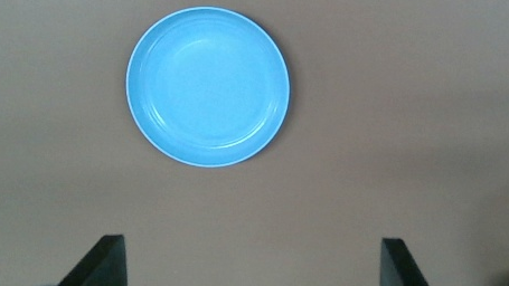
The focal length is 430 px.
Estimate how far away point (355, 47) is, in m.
0.538
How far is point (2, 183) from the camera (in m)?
0.580
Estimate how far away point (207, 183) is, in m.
0.575
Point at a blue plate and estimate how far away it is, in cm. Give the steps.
Position in the image: (207, 75)
Opposite edges: (126, 87), (289, 87)
Span in pixels = 289 − 126 = 163 px
Real span ≈ 20.0 cm
Distance from the camera = focal length × real span ÷ span in pixels = 430 × 20.0 ÷ 163 = 52.8 cm
